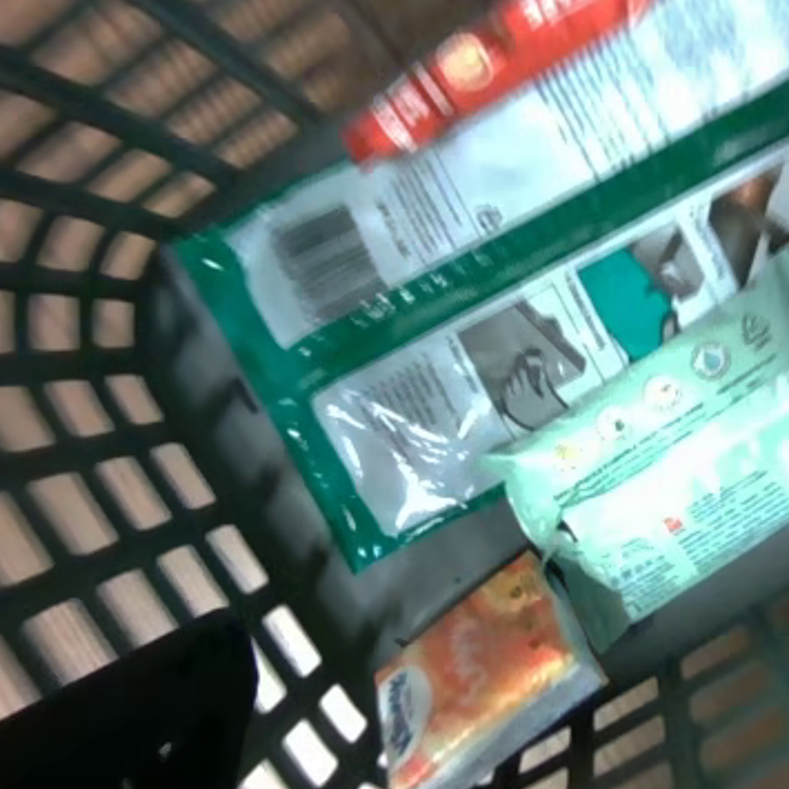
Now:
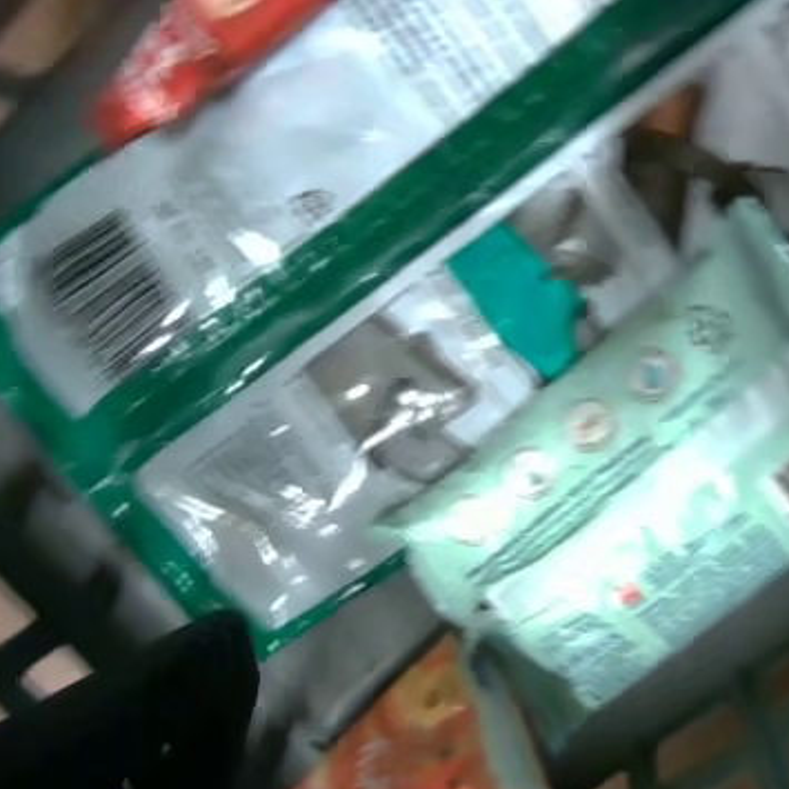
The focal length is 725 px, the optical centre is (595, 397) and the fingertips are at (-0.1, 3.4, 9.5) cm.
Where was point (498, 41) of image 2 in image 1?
[635, 129]
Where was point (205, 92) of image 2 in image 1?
[433, 134]
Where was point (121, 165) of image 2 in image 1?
[356, 173]
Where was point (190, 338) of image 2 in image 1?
[381, 301]
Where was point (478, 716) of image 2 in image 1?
[552, 605]
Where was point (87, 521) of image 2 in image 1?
[265, 429]
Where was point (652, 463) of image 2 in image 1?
[704, 424]
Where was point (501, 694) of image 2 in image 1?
[564, 598]
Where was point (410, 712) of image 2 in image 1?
[497, 601]
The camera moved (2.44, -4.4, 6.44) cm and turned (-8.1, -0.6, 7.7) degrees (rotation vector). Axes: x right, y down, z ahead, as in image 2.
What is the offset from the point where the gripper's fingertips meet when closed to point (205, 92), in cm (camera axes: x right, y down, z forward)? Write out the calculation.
Same point in image 1: (433, 134)
Lens distortion: small
With the camera's turn undone = (433, 134) rotated by (8.1, 0.6, -7.7) degrees = (388, 38)
Parallax in x = 388 - 205 = 183 px
Pixels from centre = 388 - 595 = -207 px
Depth = (focal length * move right - pixels from centre * move ahead) / parallax = (725 * 2.44 - (-207) * 6.44) / 183 = (1769 - (-1333.08)) / 183 = 3102.08 / 183 = 17.0 cm
Right of the camera = (x - centre x) * depth / focal length = (205 - 595) * 17.0 / 725 = -9.1 cm
Down from the camera = (y - centre y) * depth / focal length = (92 - 397) * 17.0 / 725 = -7.2 cm
Offset = (right, down, depth) - fingertips = (-9.1, -7.2, 17.0) - (-0.1, 3.4, 9.5) = (-9.0, -10.6, 7.5) cm
Would the fingertips close on that exact spot? no
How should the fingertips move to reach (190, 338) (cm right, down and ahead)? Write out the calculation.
Same point in image 1: (381, 301)
Lens distortion: small
With the camera's turn undone = (381, 301) rotated by (8.1, 0.6, -7.7) degrees = (366, 225)
Parallax in x = 366 - 190 = 176 px
Pixels from centre = 366 - 595 = -229 px
Depth = (focal length * move right - pixels from centre * move ahead) / parallax = (725 * 2.44 - (-229) * 6.44) / 176 = (1769 - (-1474.76)) / 176 = 3243.76 / 176 = 18.4 cm
Right of the camera = (x - centre x) * depth / focal length = (190 - 595) * 18.4 / 725 = -10.3 cm
Down from the camera = (y - centre y) * depth / focal length = (338 - 397) * 18.4 / 725 = -1.5 cm
Offset = (right, down, depth) - fingertips = (-10.3, -1.5, 18.4) - (-0.1, 3.4, 9.5) = (-10.2, -4.9, 8.9) cm
Would the fingertips close on that exact spot? no
